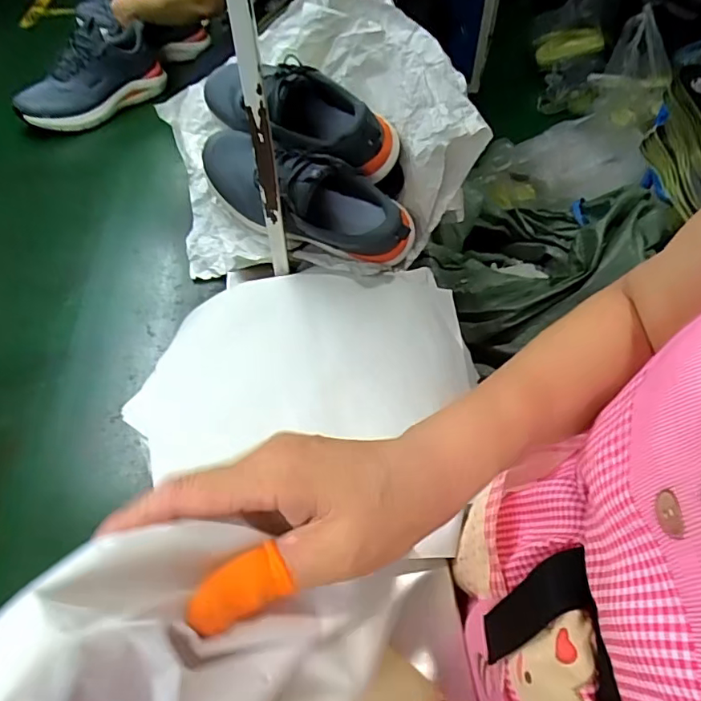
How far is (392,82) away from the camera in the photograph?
73.1cm

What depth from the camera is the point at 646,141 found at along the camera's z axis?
3.914 feet

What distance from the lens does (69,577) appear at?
16.9cm

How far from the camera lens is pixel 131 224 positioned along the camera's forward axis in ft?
2.988

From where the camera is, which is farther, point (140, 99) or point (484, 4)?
point (484, 4)

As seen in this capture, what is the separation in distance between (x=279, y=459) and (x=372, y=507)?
0.140ft

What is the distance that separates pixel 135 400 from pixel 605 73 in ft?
7.808

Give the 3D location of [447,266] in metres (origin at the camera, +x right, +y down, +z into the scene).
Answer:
(0.205, -0.176, 1.092)

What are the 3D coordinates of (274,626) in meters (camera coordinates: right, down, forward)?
(-0.031, 0.111, 0.210)

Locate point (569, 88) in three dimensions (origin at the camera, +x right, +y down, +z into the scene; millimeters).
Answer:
(1005, -1200, 2385)

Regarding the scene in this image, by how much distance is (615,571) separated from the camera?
9.47 inches

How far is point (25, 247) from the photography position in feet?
2.861

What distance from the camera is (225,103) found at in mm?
808

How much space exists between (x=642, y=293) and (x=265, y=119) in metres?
0.424

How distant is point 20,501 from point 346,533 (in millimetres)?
545

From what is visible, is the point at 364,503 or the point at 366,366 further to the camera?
the point at 366,366

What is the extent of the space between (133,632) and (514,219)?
1.201 meters

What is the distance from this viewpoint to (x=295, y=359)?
2.197 ft

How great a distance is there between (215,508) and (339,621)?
0.251 ft

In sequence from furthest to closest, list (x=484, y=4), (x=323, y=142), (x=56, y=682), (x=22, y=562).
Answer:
(x=484, y=4) → (x=323, y=142) → (x=22, y=562) → (x=56, y=682)

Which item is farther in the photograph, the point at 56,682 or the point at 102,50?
the point at 102,50

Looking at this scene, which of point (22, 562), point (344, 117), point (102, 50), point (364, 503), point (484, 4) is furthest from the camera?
point (484, 4)

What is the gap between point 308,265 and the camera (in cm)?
75.6
